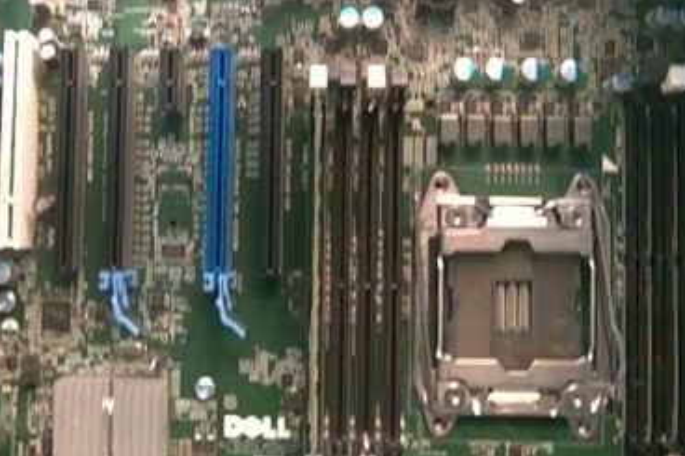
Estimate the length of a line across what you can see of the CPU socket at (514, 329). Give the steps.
Physical size ~ 8.6 cm
Edges: (514, 198), (514, 417)
Size in pixels = 417 - 198 = 219 px
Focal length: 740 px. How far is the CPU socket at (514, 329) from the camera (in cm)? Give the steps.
Distance from the camera = focal length * physical size / size in pixels = 740 * 8.6 / 219 = 29.1 cm
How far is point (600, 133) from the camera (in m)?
0.29
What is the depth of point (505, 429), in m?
0.29
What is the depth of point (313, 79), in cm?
27.9
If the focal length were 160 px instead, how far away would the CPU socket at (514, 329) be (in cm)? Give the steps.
Distance from the camera = focal length * physical size / size in pixels = 160 * 8.6 / 219 = 6.3 cm
